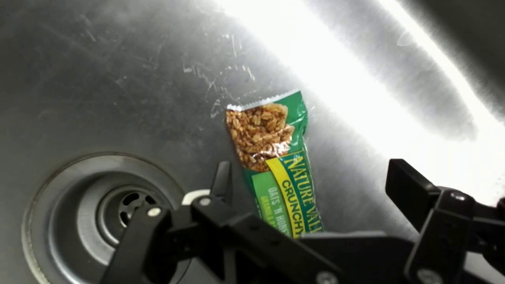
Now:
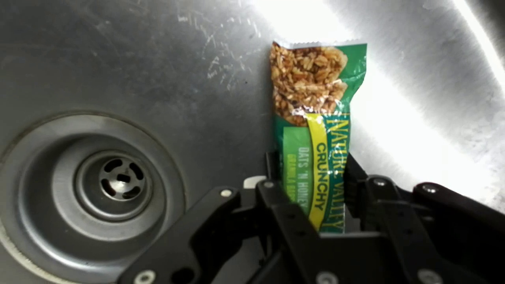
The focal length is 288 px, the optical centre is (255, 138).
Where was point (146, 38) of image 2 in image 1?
[157, 87]
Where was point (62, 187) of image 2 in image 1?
[86, 221]
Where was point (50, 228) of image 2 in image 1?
[75, 260]
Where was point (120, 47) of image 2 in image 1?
[135, 96]
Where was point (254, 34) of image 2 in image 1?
[249, 78]
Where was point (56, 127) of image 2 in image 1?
[82, 167]
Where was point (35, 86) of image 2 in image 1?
[65, 133]
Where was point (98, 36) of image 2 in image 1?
[118, 88]
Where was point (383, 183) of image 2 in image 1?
moved
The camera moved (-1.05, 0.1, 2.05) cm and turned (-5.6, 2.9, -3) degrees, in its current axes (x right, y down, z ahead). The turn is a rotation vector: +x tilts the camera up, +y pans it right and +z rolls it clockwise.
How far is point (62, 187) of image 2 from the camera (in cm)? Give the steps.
In image 1: (86, 221)
Lens distortion: small
Corrected for the turn = (86, 221) rotated by (5.6, -2.9, 3) degrees = (66, 184)
Parallax in x = 66 - 62 = 4 px, too small to triangulate
Depth by eye ~ 20.9 cm
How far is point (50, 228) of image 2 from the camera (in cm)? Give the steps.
In image 1: (75, 260)
Lens distortion: small
Corrected for the turn = (75, 260) rotated by (5.6, -2.9, 3) degrees = (55, 222)
Parallax in y = 222 - 228 = -6 px, too small to triangulate
Depth by eye ~ 19.7 cm
